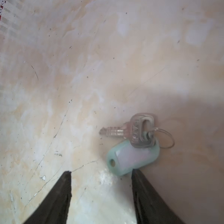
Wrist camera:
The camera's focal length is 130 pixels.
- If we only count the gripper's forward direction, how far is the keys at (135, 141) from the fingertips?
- 2 cm
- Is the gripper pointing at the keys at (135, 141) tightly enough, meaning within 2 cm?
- no
